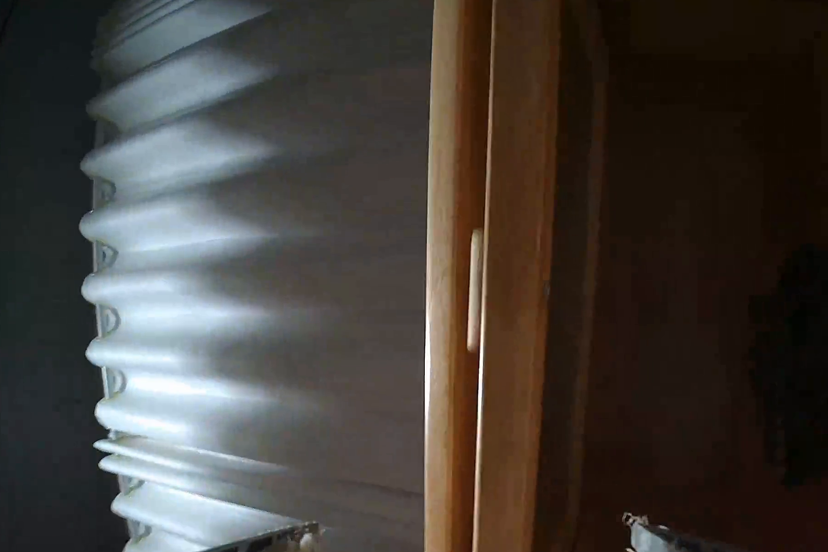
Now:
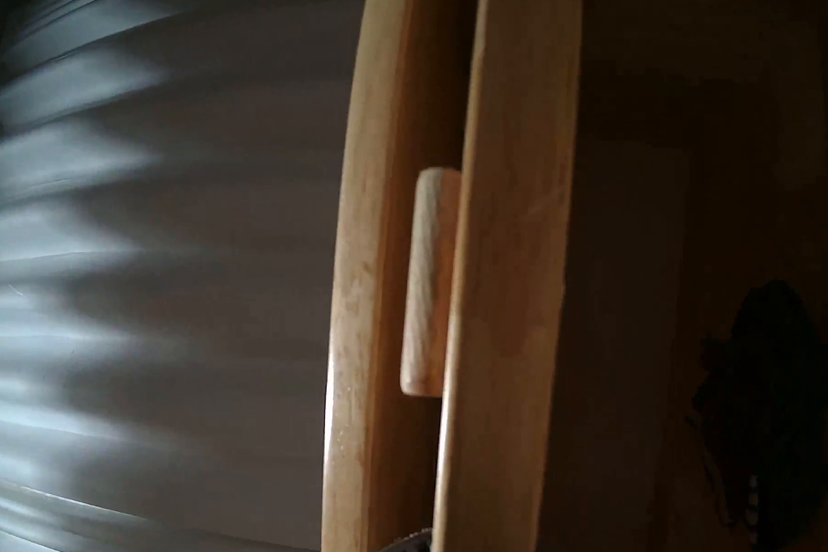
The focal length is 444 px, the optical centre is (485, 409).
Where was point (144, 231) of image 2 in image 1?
[272, 217]
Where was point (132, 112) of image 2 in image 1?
[245, 108]
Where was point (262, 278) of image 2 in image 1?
[379, 253]
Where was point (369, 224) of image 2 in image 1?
[446, 243]
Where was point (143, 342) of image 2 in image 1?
[280, 316]
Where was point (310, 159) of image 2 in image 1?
[413, 138]
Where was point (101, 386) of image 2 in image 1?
[246, 355]
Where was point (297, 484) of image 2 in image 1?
[416, 436]
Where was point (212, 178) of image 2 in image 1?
[327, 165]
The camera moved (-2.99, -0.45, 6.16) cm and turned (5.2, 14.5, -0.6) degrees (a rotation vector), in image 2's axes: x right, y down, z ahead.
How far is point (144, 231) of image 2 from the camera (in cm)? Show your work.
In image 1: (272, 217)
Lens distortion: too large to triangulate
Depth ≈ 94.9 cm
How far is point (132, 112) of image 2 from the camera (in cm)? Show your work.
In image 1: (245, 108)
Lens distortion: too large to triangulate
Depth ≈ 90.8 cm
